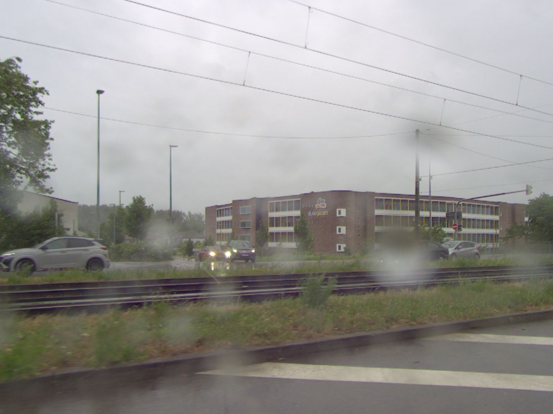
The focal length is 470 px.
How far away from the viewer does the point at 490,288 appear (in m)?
9.81

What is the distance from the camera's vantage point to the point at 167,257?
35.1 m

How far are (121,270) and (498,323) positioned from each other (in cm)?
998

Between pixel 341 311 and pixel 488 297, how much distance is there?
326 cm

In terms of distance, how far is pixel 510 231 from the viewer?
232ft

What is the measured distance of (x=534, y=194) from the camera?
225ft

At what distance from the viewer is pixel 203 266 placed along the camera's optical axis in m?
14.9

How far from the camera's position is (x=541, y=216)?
60701mm

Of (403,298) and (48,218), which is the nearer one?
(403,298)

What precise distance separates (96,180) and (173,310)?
78.4ft

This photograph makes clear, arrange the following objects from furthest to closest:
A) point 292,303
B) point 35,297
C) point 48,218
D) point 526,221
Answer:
point 526,221 → point 48,218 → point 35,297 → point 292,303

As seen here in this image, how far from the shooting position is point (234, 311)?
717 cm

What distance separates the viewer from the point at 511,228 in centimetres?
7050

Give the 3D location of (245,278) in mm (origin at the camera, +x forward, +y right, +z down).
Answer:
(14947, -1022, 2226)

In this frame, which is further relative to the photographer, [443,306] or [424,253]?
[424,253]

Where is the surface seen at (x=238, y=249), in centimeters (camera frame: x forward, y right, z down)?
(3357, -277, 300)

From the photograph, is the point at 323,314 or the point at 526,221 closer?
the point at 323,314

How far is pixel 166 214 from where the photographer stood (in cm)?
3735

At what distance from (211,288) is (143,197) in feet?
107

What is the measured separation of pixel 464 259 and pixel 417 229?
3574 cm

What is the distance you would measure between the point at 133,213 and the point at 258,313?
3741 centimetres

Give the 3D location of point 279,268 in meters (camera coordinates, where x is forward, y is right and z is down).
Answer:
(16.53, 0.08, 2.10)

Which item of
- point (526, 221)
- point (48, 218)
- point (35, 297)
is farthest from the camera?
point (526, 221)
